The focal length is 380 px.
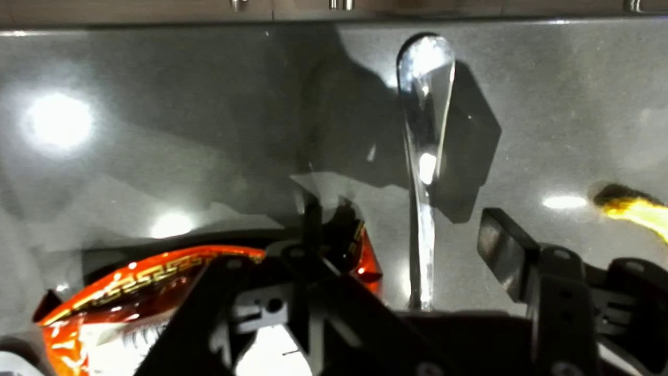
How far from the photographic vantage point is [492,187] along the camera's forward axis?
0.176 meters

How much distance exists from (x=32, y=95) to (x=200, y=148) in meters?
0.060

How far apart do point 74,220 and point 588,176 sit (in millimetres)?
230

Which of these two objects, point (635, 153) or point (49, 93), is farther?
point (635, 153)

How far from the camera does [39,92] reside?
5.40 inches

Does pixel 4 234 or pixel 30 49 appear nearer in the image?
pixel 30 49

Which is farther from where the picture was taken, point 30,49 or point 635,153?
point 635,153

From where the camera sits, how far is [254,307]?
11.1cm

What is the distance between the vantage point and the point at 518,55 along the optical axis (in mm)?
147

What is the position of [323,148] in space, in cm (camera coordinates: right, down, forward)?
(-0.5, -1.7, 15.8)

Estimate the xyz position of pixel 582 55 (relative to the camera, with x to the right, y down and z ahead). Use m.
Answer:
(0.096, -0.052, 0.150)

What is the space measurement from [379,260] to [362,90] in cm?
8.5

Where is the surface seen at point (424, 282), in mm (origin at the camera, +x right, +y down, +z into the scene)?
(46, 49, 199)

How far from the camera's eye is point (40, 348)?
0.639 feet

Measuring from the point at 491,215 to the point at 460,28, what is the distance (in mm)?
73

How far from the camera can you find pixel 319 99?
0.148m

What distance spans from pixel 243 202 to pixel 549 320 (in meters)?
0.122

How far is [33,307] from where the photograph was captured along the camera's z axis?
0.183 m

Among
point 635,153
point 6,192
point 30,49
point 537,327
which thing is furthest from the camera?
point 635,153

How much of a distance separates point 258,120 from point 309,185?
3.5 centimetres

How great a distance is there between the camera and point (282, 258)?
0.389 ft

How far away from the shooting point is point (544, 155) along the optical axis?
17.0cm

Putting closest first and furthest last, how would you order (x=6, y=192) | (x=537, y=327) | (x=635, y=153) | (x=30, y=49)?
(x=537, y=327) < (x=30, y=49) < (x=6, y=192) < (x=635, y=153)
